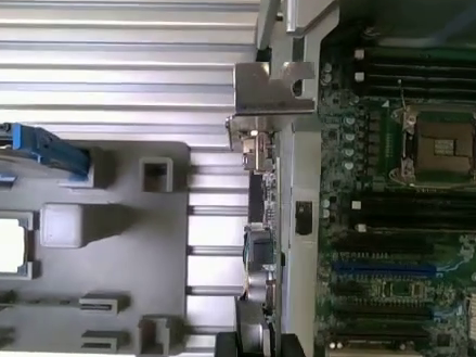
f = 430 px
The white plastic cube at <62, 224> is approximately 2.6cm in width.
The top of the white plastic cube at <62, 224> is 14.6cm above the table.
